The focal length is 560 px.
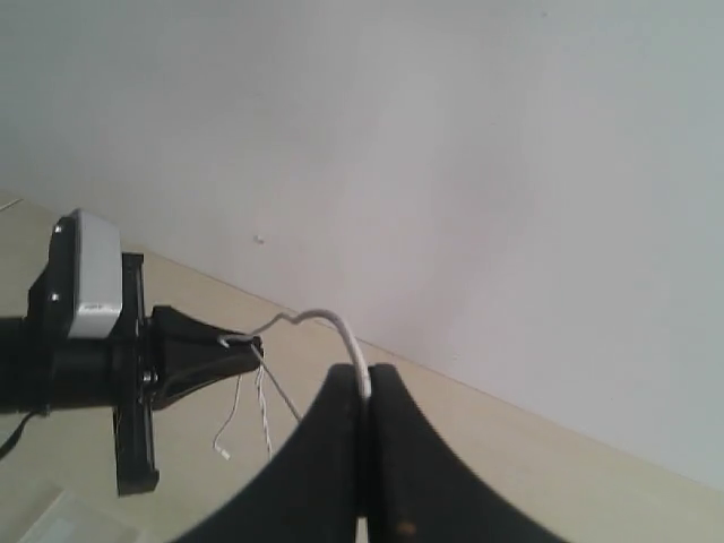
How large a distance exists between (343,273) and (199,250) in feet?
0.87

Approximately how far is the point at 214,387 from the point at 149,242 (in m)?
0.31

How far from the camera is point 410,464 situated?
0.257 ft

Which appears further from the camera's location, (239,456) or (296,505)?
(239,456)

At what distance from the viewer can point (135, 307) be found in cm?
29.9

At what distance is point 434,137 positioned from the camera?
25.02 inches

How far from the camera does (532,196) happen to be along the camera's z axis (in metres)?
0.63

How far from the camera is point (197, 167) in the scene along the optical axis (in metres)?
0.81

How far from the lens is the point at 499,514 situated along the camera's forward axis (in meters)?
0.07

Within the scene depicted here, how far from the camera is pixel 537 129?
0.58m

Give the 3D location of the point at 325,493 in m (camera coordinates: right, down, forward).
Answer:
(-0.004, 0.031, 0.071)

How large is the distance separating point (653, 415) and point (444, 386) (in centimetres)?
27.9

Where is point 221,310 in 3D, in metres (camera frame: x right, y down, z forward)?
(-0.226, 0.099, 0.907)

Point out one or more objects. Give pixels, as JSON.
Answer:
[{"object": "cable", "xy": [351, 341]}]

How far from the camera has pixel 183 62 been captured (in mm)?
717

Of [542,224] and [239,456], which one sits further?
[239,456]

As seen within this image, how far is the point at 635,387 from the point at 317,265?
0.46 meters

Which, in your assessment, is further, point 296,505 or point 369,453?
point 369,453
